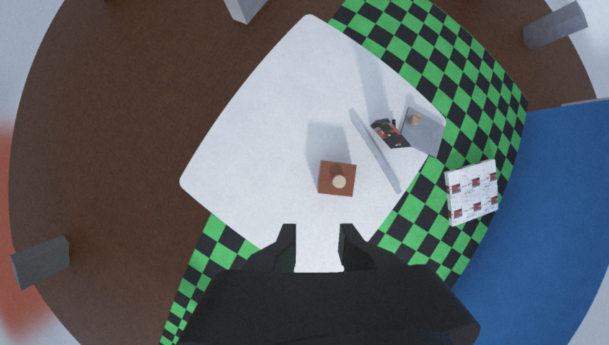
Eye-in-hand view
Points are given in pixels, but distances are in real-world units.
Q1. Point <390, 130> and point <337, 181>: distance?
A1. 12.5 cm

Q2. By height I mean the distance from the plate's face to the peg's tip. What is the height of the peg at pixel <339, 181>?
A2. 1.0 cm

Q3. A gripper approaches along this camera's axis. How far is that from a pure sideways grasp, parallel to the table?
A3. 86°

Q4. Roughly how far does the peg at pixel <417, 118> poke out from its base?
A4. 1.3 cm

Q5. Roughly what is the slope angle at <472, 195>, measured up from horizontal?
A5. 9°

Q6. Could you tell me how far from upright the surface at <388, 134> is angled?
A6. 0°

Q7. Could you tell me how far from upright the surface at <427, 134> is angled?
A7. 90°

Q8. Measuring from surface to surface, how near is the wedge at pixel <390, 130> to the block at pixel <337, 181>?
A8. 7.9 cm

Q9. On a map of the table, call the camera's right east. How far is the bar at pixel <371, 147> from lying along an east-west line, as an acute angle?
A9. 56°

